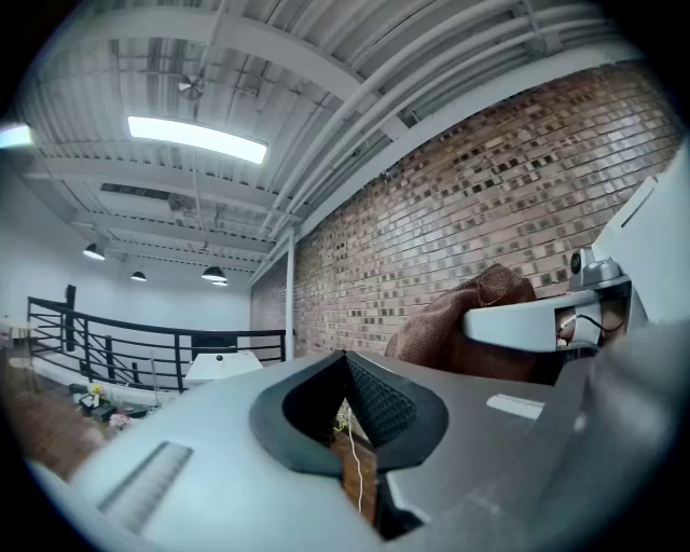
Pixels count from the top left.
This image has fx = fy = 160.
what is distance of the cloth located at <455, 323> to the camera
roughly 12 centimetres
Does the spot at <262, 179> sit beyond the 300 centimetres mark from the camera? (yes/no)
no
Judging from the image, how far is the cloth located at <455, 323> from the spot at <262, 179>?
roughly 258 centimetres
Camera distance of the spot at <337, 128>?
roughly 135 centimetres
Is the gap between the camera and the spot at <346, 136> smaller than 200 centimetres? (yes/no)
yes
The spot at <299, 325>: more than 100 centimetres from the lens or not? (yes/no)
yes
